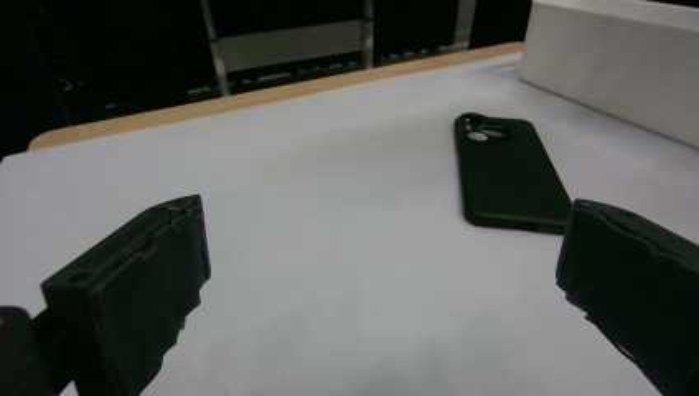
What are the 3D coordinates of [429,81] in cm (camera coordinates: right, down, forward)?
(10.6, -15.5, 47.4)

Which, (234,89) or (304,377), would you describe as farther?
(234,89)

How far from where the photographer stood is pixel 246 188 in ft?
0.950

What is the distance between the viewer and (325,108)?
413 millimetres

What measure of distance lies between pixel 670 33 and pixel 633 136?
9.2cm

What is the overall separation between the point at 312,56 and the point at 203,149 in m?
1.584

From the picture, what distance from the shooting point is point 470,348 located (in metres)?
0.181

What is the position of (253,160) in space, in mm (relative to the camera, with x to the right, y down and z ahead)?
(-87, -34, 324)

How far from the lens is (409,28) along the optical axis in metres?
2.418

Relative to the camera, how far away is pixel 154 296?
0.067m

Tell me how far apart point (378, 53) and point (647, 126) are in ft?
7.441

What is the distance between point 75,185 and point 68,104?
1.220 m

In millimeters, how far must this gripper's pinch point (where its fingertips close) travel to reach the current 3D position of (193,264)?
56

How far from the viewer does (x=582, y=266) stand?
3.27 inches

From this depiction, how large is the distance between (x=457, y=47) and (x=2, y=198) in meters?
2.857

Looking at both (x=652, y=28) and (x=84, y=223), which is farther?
(x=652, y=28)

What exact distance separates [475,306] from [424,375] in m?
0.052

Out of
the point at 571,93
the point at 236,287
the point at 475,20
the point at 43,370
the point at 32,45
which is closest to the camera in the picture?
the point at 43,370

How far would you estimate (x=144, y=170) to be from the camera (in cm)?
31.3

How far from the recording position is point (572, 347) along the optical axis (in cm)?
18.1

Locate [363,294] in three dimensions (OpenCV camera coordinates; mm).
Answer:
(8, 55, 208)

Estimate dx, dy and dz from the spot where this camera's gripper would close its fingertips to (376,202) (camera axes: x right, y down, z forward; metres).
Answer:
(0.011, -0.005, 0.162)

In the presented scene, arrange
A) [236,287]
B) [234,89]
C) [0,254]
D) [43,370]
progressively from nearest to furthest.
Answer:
[43,370], [236,287], [0,254], [234,89]

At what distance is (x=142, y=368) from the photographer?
0.064 meters

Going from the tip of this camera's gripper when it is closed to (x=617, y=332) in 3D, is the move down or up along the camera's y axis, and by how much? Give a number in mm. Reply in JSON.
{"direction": "down", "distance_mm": 21}

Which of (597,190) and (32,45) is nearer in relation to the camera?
(597,190)

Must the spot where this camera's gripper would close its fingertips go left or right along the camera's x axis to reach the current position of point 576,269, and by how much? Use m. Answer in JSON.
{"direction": "right", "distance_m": 0.045}
